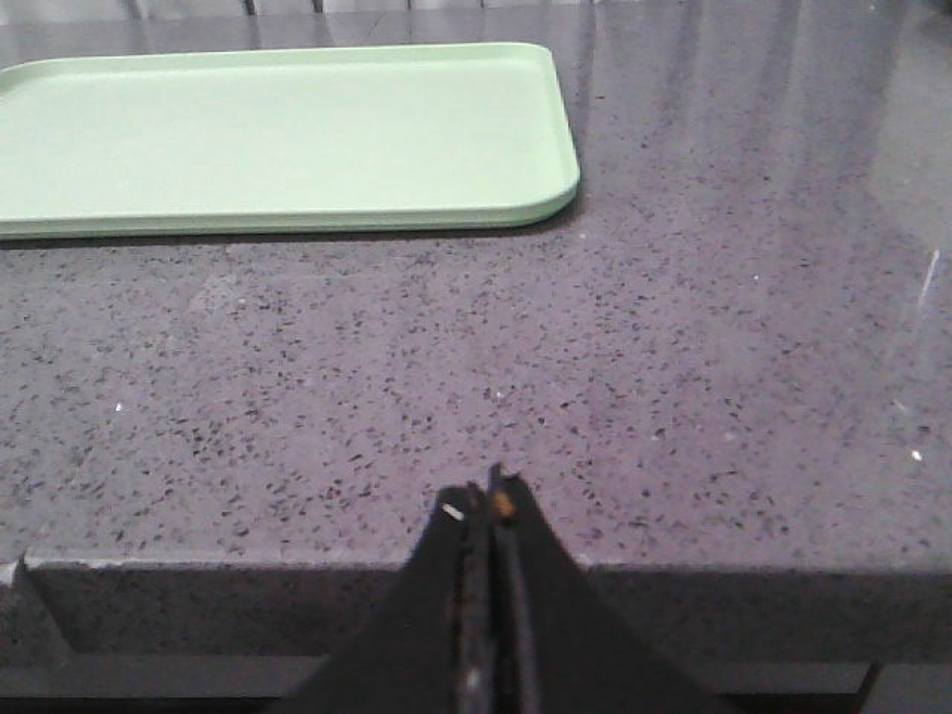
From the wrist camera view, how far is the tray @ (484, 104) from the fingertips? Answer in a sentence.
From the fingertips, the distance to the tray @ (484, 104) comes to 363 millimetres.

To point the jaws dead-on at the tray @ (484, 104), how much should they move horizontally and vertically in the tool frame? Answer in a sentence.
The alignment correction needed for the tray @ (484, 104) in gripper coordinates is 2 millimetres to the right and 49 millimetres up.

